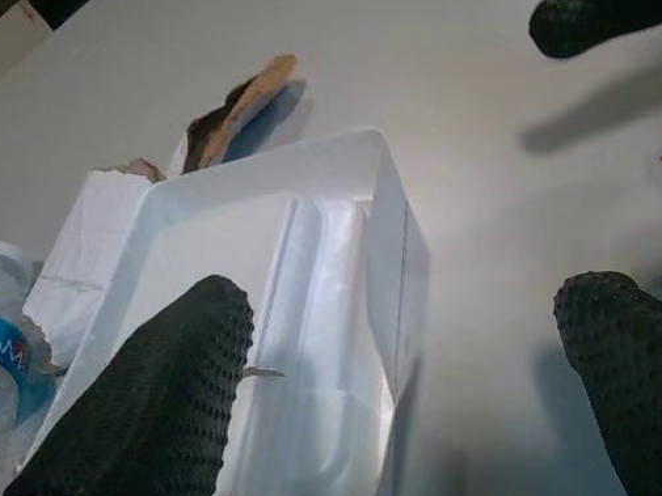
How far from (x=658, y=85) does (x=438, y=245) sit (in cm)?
9.5

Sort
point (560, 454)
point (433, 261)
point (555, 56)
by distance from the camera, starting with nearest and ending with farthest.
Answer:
point (560, 454)
point (555, 56)
point (433, 261)

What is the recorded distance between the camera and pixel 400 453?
0.469ft

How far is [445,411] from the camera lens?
5.69 inches

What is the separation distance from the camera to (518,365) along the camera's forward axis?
143mm

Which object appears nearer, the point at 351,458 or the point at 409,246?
the point at 351,458

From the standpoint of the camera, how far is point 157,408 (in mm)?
66

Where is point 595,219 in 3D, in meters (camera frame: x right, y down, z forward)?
(0.081, -0.009, 0.159)

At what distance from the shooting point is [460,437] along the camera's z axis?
0.138 meters

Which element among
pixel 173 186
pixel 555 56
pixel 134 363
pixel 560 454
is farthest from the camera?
pixel 173 186

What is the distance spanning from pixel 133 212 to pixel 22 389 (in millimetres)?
75

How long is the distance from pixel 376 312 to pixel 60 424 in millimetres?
100

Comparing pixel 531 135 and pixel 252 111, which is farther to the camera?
pixel 252 111

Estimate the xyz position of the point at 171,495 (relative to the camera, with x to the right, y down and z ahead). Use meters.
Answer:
(-0.020, 0.031, 0.067)

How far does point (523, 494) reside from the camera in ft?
0.403

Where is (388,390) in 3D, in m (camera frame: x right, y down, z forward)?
(0.016, 0.039, 0.143)

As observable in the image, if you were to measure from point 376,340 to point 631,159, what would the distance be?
10.2cm

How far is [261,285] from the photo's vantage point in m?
0.154

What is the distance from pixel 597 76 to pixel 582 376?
0.467ft

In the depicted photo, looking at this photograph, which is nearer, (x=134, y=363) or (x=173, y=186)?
(x=134, y=363)

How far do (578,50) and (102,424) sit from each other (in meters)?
0.146

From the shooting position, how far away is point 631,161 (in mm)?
166

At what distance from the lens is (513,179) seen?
0.182 meters
